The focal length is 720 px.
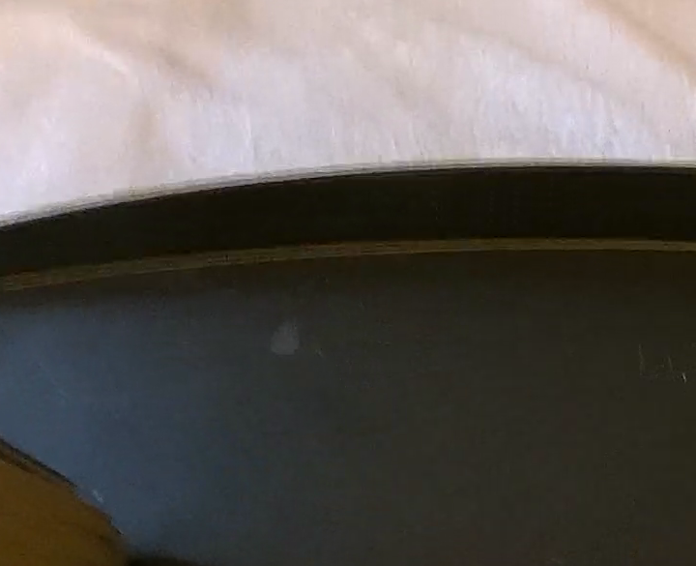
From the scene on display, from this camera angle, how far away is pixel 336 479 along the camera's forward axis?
18.6 cm

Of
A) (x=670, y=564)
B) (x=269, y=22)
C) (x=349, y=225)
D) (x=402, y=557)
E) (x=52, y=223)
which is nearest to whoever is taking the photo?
(x=670, y=564)

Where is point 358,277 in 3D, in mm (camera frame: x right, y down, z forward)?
(3, -2, 219)

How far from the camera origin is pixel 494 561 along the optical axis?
0.532 feet

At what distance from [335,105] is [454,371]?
127 mm

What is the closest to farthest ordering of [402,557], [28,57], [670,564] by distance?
[670,564]
[402,557]
[28,57]

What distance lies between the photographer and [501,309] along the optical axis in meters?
0.199

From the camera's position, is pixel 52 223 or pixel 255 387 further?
pixel 52 223

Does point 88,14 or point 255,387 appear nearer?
point 255,387

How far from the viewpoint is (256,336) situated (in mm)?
219

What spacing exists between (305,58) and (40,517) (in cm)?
21.4

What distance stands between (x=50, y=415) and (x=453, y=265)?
0.469 ft

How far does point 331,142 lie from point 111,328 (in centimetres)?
10.1

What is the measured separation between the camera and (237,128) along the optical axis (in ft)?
0.931

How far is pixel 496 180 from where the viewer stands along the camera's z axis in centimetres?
19.2

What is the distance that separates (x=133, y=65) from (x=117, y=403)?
0.189 meters

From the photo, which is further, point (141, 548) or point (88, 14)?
point (88, 14)

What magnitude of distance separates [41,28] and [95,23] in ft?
0.176

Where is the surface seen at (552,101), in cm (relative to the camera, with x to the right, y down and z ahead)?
(6.9, -6.6, 24.2)

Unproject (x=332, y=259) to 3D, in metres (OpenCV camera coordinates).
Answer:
(-0.005, -0.007, 0.226)

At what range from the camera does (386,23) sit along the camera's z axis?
0.968ft

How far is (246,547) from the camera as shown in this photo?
183 mm

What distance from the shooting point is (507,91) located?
0.251 meters
